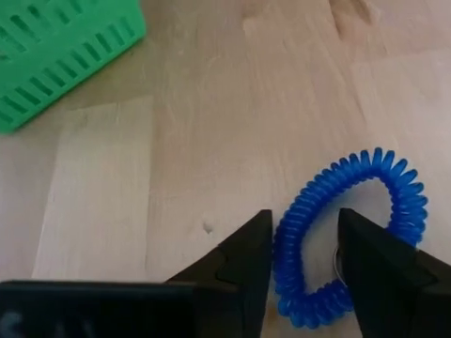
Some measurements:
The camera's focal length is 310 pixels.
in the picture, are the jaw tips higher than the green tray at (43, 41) No.
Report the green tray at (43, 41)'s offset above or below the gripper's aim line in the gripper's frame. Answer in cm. The gripper should go 6.4 centimeters up.
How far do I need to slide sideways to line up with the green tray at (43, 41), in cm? I'd say 11.3 centimeters to the left.
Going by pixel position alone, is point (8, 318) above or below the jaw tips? Point (8, 318) appears below the jaw tips in the shot.
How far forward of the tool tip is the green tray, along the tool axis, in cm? 5.1 centimeters ahead.
